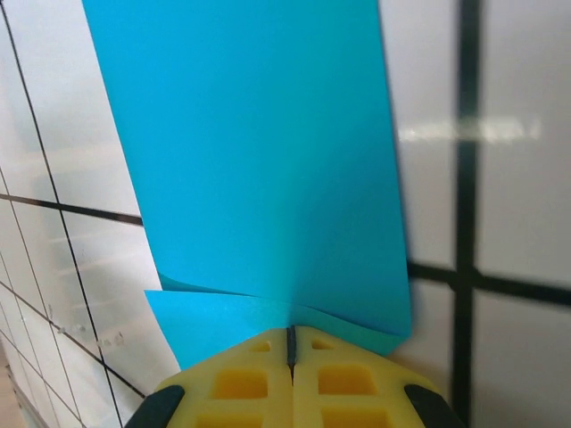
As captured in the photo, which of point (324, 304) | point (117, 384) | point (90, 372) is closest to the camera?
point (324, 304)

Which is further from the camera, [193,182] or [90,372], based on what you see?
[90,372]

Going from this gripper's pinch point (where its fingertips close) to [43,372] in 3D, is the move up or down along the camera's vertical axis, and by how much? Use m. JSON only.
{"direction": "down", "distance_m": 0.125}

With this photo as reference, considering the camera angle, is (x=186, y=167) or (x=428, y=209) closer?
(x=428, y=209)

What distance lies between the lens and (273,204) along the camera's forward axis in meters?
0.088

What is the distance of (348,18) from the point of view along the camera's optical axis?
0.207 ft

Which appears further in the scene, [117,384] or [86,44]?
[117,384]

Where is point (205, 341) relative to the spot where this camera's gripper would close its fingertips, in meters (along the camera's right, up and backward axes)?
(-0.030, -0.009, -0.030)

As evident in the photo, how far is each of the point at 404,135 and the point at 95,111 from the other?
0.393ft

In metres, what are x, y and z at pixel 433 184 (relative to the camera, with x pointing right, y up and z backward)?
(0.026, 0.006, -0.061)

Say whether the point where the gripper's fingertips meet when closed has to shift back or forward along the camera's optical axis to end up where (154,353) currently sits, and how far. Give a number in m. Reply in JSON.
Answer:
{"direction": "forward", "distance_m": 0.067}

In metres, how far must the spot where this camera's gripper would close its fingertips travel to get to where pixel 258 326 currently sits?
0.015

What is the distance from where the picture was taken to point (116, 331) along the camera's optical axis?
185mm

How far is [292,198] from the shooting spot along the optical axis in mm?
83

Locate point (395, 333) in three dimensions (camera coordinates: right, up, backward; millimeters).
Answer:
(23, -24, -75)

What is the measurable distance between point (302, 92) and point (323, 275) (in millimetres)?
42

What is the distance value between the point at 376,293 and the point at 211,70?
0.067m

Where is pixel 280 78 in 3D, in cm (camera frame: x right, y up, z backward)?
(-0.1, 3.0, -7.6)

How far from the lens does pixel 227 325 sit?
0.113 m

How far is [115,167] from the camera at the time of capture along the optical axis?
135 mm

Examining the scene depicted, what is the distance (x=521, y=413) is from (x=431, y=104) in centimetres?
5.7

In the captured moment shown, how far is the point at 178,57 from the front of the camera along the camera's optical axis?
0.095 meters

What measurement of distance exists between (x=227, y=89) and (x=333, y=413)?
0.074 m

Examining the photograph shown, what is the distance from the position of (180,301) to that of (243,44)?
0.292ft

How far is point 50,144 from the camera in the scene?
0.172 metres

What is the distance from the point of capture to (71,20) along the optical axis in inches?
4.95

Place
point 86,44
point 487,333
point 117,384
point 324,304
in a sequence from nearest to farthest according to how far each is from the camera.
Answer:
point 487,333, point 324,304, point 86,44, point 117,384
